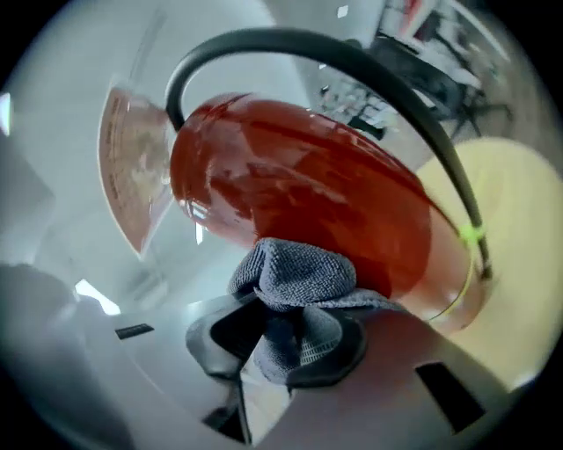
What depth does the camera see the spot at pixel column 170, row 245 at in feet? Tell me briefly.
10.7 ft.

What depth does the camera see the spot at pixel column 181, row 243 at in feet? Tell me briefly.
12.2 ft.

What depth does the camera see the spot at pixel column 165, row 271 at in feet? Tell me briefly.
10.1 ft.

